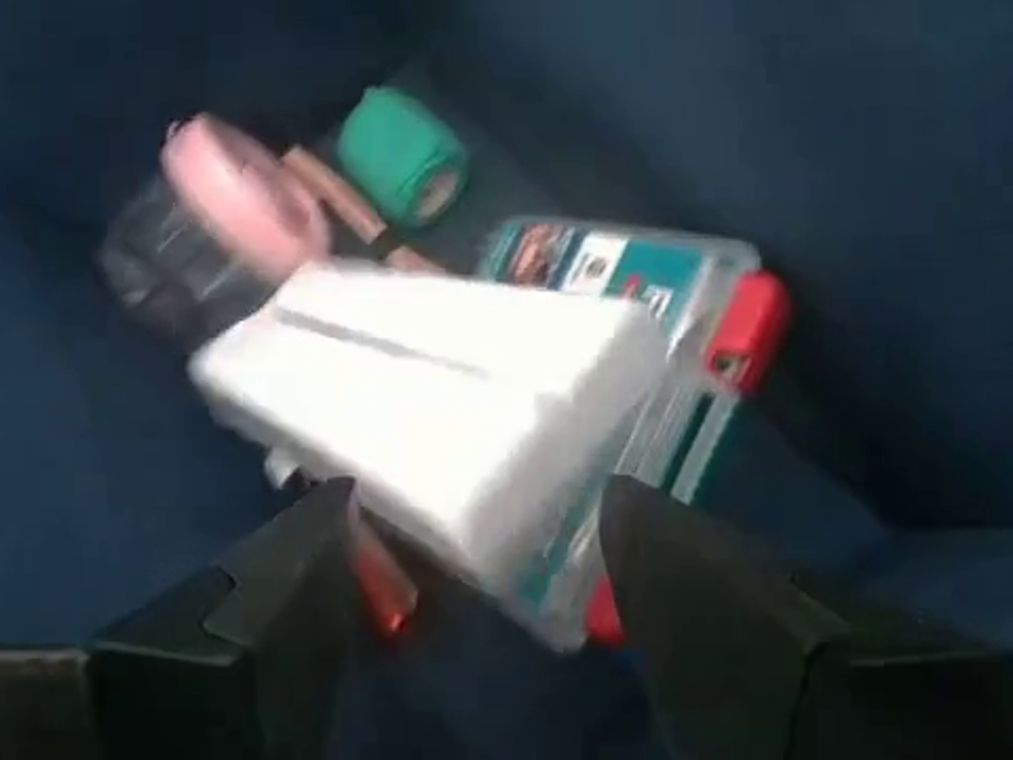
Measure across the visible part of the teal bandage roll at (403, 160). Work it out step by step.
Real size ~ 5.8 cm
Edge pixels: (350, 116), (450, 199)
Size in the image = sqrt((450 - 350)**2 + (199 - 116)**2) = 130 px
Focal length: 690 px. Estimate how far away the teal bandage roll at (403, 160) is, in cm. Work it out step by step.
Depth = focal length * real size / size in the image = 690 * 5.8 / 130 = 30.8 cm
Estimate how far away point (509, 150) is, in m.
0.34
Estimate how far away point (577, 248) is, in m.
0.23
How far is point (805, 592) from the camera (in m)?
0.07
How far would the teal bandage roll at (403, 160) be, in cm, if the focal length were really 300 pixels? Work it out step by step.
Depth = focal length * real size / size in the image = 300 * 5.8 / 130 = 13.4 cm
